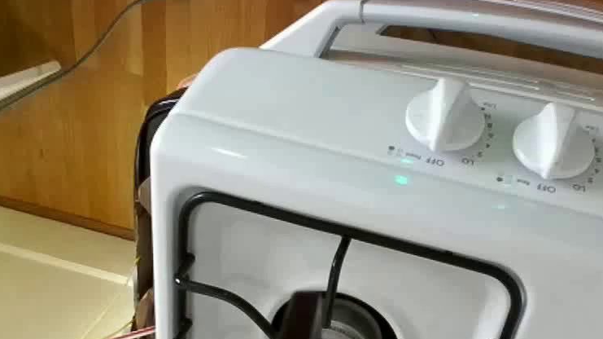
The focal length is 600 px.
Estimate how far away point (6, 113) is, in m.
1.542
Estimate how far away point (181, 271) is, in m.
0.414
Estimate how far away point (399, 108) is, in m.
0.402
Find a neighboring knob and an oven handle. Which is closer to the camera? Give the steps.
Neighboring knob: at (443, 113), depth ≈ 36.0 cm
Oven handle: at (388, 7), depth ≈ 45.1 cm
Depths: 36.0 < 45.1
Closer to the camera: neighboring knob
